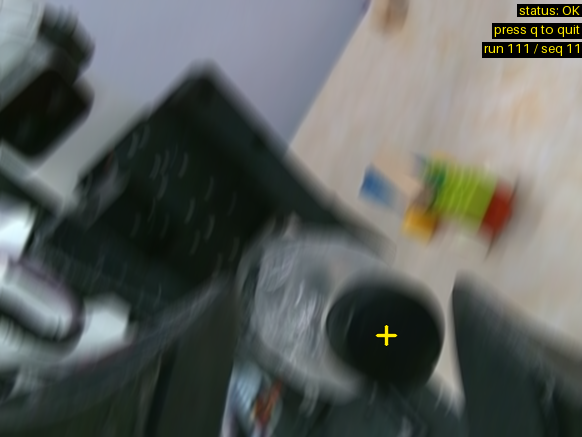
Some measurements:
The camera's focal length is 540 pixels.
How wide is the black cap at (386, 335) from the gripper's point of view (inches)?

1.3 inches.

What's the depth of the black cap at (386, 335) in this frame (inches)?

5.6 inches.

